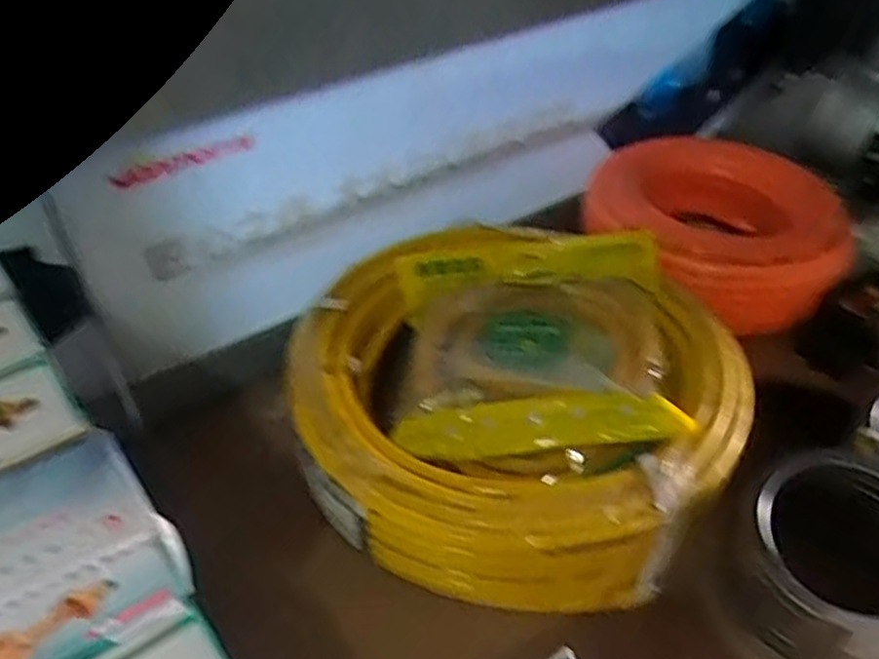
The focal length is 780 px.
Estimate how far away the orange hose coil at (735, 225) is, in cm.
88.2
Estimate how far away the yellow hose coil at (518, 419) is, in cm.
69.4
